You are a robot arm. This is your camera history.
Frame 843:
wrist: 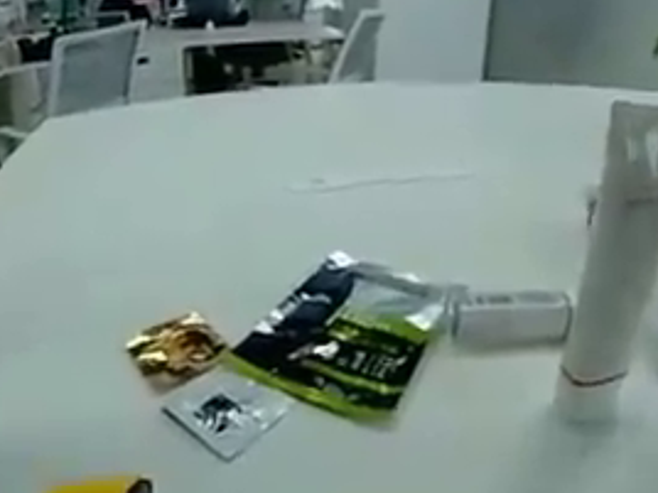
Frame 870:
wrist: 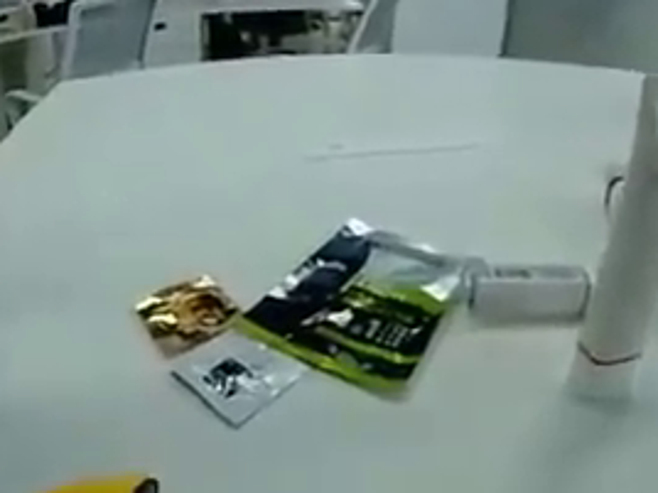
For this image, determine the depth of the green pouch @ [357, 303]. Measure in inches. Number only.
13.8
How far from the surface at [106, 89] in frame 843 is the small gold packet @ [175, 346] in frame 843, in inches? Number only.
65.3
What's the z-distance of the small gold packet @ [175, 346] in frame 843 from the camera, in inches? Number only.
13.7
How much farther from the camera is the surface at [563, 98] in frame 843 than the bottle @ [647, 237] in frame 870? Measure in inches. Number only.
35.1
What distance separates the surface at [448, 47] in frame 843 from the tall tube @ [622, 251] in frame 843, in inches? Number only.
118.7
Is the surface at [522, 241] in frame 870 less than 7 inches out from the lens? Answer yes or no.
No
